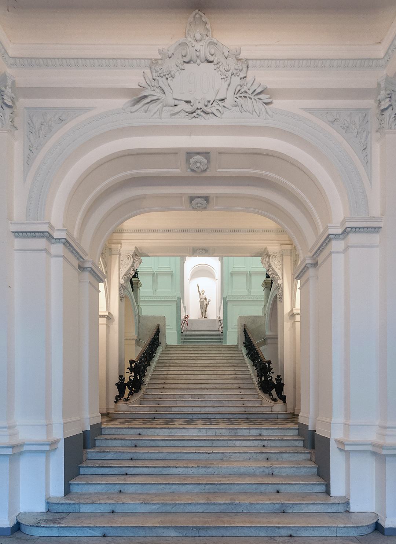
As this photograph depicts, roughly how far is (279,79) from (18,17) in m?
2.95

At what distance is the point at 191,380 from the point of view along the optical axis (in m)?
14.8

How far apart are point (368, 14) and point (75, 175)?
12.5 feet

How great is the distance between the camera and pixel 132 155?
319 inches

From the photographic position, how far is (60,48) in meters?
7.02

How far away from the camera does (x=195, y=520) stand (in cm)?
657

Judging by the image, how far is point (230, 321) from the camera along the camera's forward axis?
23516mm

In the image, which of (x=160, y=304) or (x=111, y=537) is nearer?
(x=111, y=537)

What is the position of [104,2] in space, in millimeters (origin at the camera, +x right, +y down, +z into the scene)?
(-976, -2808, 6410)

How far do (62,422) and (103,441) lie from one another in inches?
89.3

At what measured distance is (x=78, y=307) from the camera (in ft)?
27.3

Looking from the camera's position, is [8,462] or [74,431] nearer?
[8,462]

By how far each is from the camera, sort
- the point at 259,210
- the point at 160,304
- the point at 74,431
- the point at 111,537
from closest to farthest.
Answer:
the point at 111,537, the point at 74,431, the point at 259,210, the point at 160,304

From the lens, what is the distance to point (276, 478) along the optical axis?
7816mm

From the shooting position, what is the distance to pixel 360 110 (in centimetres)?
725

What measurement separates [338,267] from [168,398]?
22.5ft

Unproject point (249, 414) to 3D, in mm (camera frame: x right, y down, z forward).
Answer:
(995, 2755, 11883)

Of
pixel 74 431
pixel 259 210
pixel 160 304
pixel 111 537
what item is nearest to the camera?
pixel 111 537

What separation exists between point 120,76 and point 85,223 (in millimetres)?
2523

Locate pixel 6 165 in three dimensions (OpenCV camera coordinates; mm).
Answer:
(-2138, -1185, 6879)

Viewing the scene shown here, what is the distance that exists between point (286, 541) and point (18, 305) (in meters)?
3.82

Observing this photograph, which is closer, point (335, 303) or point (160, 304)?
point (335, 303)

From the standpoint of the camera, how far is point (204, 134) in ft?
25.3
